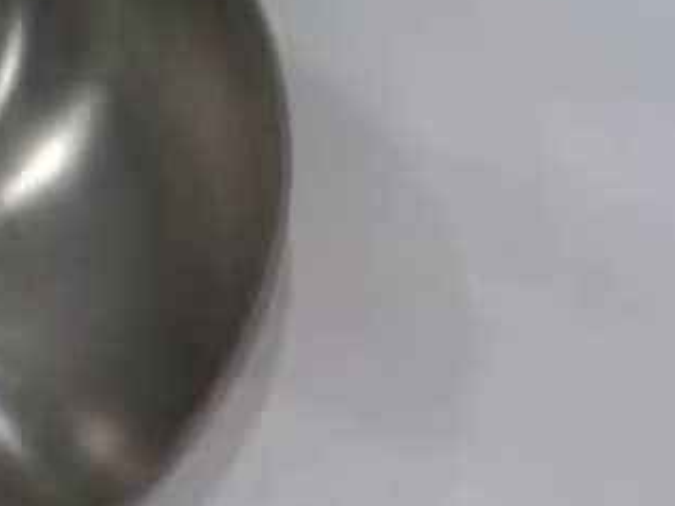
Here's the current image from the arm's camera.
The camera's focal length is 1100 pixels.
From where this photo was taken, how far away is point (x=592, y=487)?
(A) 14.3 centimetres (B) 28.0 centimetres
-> B
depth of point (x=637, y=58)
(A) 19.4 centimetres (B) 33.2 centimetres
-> B
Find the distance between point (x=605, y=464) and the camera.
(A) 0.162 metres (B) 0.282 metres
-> B
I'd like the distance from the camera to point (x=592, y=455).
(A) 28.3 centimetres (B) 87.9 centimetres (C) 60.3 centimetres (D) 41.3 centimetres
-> A
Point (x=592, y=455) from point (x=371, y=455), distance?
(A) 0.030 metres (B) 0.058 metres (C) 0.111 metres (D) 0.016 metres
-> B
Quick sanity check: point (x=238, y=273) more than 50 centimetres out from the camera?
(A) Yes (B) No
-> B
